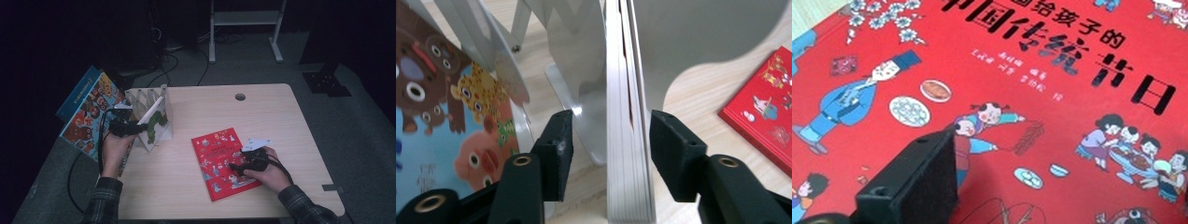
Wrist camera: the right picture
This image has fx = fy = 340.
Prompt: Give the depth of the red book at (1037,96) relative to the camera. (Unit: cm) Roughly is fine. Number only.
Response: 12

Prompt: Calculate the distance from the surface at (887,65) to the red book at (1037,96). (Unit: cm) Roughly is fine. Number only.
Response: 6

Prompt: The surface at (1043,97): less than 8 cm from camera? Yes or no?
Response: No.

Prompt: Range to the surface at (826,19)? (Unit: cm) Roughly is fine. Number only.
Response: 16

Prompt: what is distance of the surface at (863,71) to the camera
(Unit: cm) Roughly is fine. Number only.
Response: 14

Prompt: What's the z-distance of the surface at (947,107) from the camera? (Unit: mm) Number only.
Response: 125

